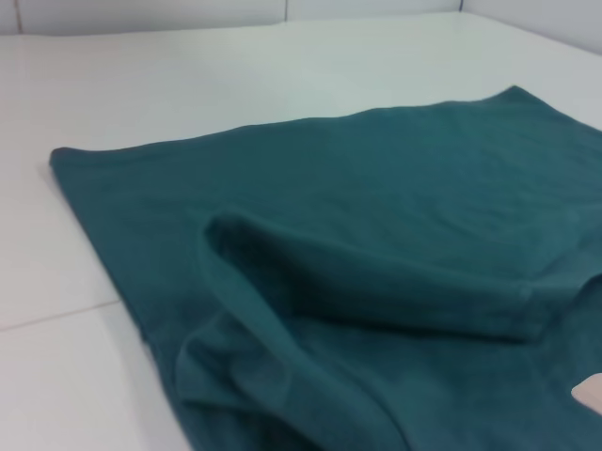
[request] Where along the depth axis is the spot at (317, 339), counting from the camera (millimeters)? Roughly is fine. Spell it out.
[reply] three hundred seven millimetres
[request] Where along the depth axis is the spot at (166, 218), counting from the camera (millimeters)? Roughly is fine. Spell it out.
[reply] four hundred millimetres
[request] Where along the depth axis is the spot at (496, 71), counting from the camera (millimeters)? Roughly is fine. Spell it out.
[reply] seven hundred sixty-nine millimetres
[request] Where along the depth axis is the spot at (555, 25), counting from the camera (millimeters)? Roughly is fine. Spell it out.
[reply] nine hundred forty-five millimetres
